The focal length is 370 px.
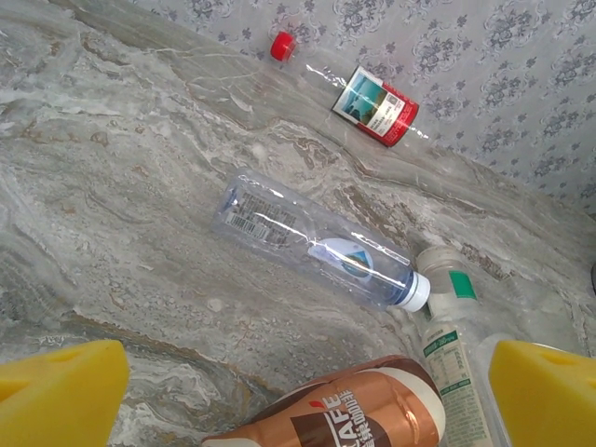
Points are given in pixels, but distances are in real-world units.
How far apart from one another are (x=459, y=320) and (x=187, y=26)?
1.507 ft

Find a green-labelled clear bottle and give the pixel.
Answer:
(452,345)

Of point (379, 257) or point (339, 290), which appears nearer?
point (379, 257)

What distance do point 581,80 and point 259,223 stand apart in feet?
1.663

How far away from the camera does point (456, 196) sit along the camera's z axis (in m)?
0.483

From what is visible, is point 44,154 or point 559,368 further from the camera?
point 44,154

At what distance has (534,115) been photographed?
0.531 metres

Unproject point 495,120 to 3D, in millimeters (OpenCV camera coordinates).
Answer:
(289, -154, 541)

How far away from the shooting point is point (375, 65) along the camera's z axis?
488 mm

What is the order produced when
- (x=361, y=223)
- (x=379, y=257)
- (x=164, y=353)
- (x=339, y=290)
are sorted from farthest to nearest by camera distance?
1. (x=361, y=223)
2. (x=339, y=290)
3. (x=379, y=257)
4. (x=164, y=353)

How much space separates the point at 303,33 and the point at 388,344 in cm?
38.2

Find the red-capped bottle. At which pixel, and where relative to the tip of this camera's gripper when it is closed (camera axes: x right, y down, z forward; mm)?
[372,102], offset (82, -178, 337)

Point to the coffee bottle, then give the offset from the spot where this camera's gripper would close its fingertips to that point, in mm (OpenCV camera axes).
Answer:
(363, 414), offset (32, 68, 102)

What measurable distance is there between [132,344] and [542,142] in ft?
2.044

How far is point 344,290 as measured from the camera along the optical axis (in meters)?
0.296

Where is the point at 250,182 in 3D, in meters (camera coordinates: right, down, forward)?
(-0.037, -0.030, 0.266)

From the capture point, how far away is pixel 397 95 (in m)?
0.438

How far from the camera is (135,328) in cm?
22.6

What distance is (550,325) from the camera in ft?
1.346

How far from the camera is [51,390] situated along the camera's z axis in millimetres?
68
